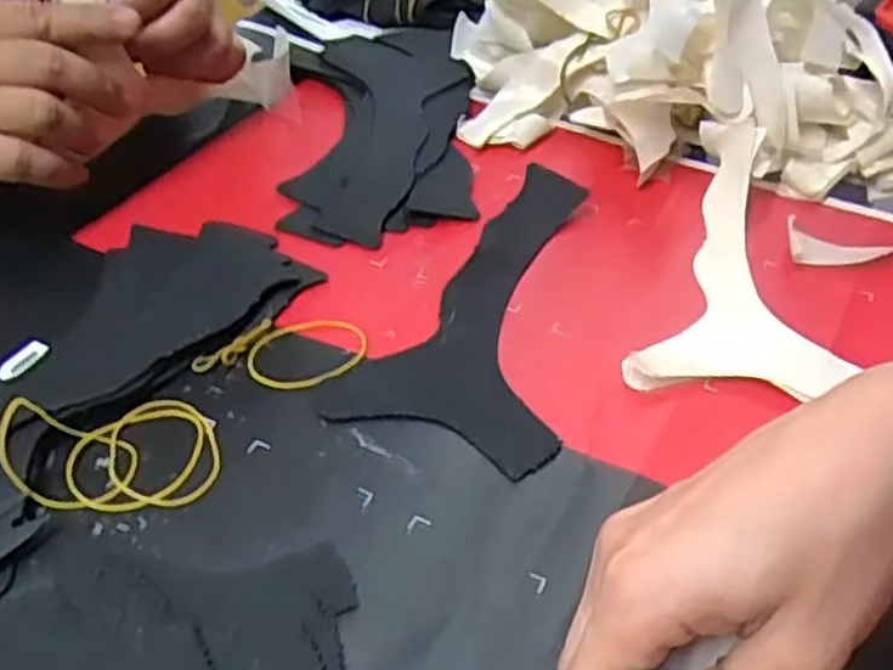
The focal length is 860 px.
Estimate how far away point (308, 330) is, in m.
0.361
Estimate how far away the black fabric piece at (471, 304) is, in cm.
38.6
